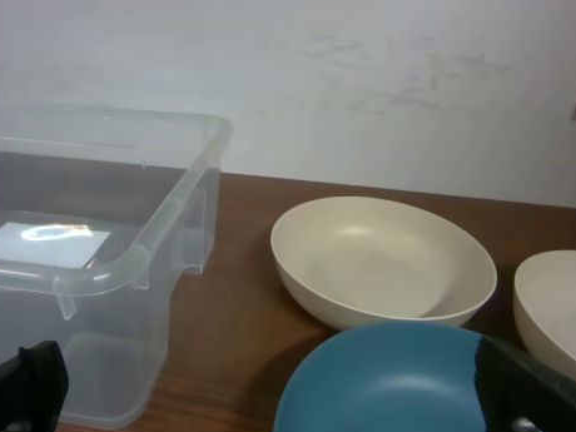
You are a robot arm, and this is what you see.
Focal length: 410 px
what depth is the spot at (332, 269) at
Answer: It's roughly 424 mm from the lens.
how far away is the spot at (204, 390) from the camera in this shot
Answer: Estimated at 285 mm.
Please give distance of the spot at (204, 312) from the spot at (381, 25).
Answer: It comes to 423 mm.
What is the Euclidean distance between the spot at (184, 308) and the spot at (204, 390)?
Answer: Around 86 mm.
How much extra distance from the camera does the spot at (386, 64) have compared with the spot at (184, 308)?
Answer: The spot at (386, 64) is 199 mm farther back.
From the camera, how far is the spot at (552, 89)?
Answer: 552 mm from the camera.
